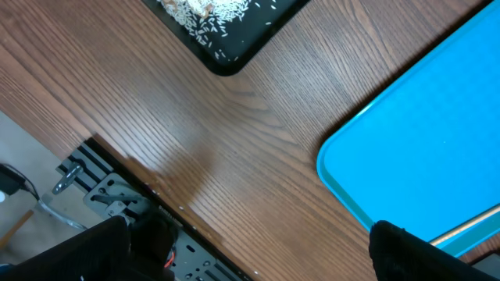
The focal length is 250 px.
Across and up/down, how far is the black tray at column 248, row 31 from where the TCP is pointing?
left by 0.3 cm, then up by 5.7 cm
How far should the end effector advance along its axis to be level with the black tray?
25.7 cm
